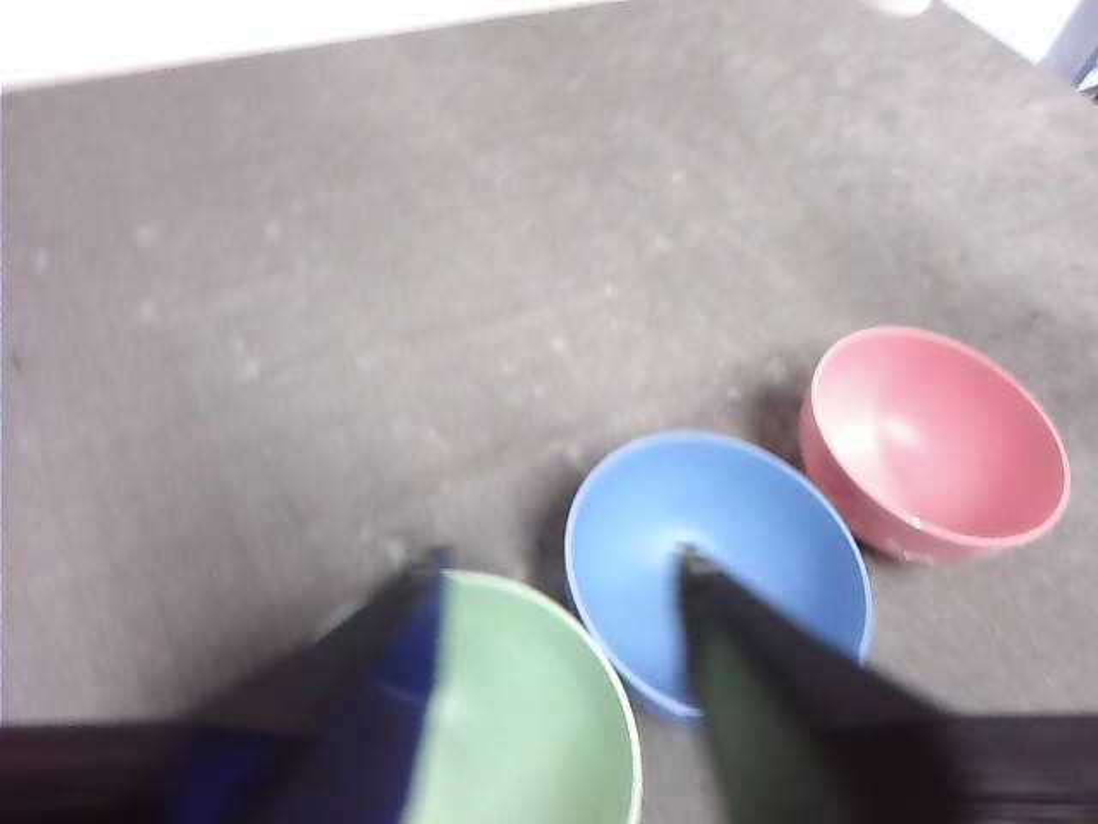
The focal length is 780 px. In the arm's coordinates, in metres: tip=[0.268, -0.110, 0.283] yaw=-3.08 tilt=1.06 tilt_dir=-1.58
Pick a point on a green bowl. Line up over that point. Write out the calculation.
Green bowl: pixel (527, 742)
Going straight down, the gripper lands: below the image
Gap right in the image ≈ 0.015 m
Gap up in the image ≈ 0.052 m
Image right, in the arm's axes = (cos(yaw), sin(yaw)) = (cos(-3.08), sin(-3.08)) = (-0.998, -0.062)
Image up, in the arm's axes = (-sin(yaw), cos(yaw)) = (0.062, -0.998)
Move = gap right · image right + gap up · image up = 0.015 · (-0.998, -0.062) + 0.052 · (0.062, -0.998) = (-0.012, -0.053) m
Goal = tip + move = (0.268, -0.110) + (-0.012, -0.053) = (0.256, -0.163) m
Distance to move = √((-0.012)² + (-0.053)²) = 0.054 m
Lined up before moving (within 0.02 m)? 0.054 ≥ 0.02, so no
